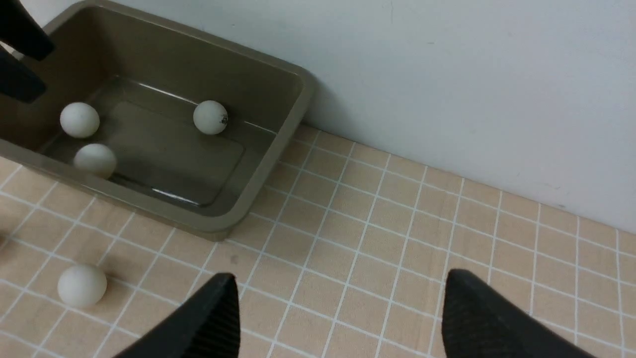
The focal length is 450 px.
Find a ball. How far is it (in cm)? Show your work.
Position in the image: (78, 116)
Edges: (79, 102), (79, 137)
Size in pixels = 137 - 102 = 35 px
Physical size ~ 3.9 cm
Distance = focal length * physical size / size in pixels = 450 * 3.9 / 35 = 50.1 cm
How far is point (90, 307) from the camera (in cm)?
42.8
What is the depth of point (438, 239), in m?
0.514
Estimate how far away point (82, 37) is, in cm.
53.5
